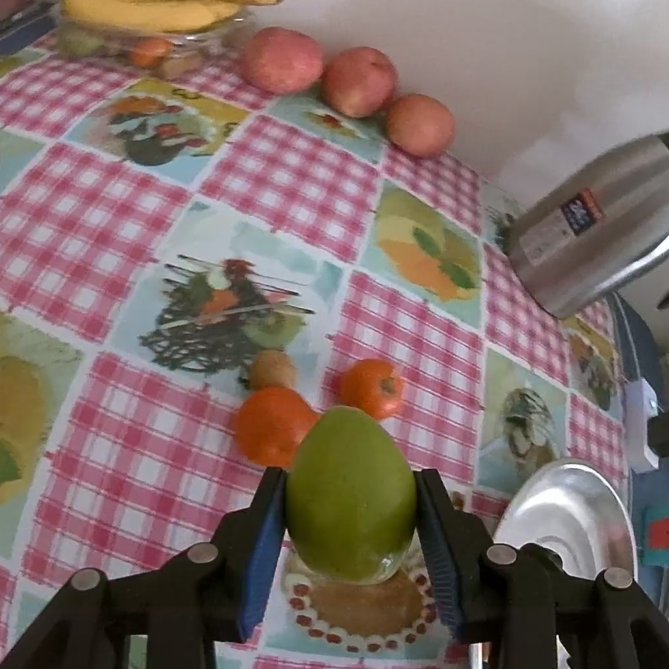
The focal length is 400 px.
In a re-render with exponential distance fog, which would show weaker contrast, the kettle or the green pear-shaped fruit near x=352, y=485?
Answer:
the kettle
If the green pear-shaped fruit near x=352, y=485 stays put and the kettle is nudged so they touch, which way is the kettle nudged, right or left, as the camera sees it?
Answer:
left
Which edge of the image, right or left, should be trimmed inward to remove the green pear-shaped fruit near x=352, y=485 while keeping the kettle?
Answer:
left
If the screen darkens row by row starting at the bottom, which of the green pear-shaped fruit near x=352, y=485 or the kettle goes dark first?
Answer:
the green pear-shaped fruit
